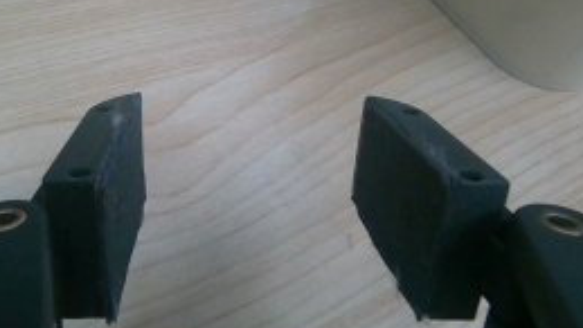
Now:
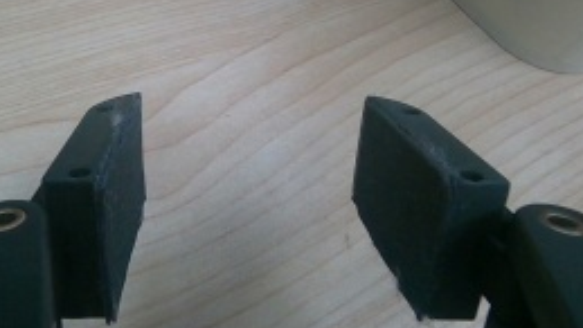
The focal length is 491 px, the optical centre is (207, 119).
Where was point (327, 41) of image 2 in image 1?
[331, 52]
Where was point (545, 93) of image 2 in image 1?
[536, 107]
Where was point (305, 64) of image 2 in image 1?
[310, 73]
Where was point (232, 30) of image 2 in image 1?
[242, 39]
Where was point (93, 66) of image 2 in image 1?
[109, 68]
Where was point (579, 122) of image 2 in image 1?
[567, 136]
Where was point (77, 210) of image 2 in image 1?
on the gripper
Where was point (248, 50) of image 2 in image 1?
[257, 58]
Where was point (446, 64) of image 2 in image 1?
[443, 77]
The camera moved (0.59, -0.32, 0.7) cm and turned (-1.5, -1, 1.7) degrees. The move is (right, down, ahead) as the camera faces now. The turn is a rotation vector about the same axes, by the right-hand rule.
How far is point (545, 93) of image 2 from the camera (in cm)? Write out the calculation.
Same point in image 1: (536, 107)
Lens distortion: small
Without the rotation = (536, 107) rotated by (1.5, 1, -1.7) degrees = (548, 84)
Shift in y = 84 - 93 = -9 px, too small to triangulate
Depth by eye ≈ 16.6 cm
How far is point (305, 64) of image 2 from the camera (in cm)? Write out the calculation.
Same point in image 1: (310, 73)
Lens distortion: small
Without the rotation = (310, 73) rotated by (1.5, 1, -1.7) degrees = (318, 57)
Shift in x = 318 - 305 = 13 px
Pixels from centre = 318 - 207 = 111 px
Depth = (focal length · move right - pixels from centre · move ahead) / shift = (491 · 0.59 - 111 · 0.7) / 13 = (289.69 - 77.7) / 13 = 211.99 / 13 = 16.3 cm
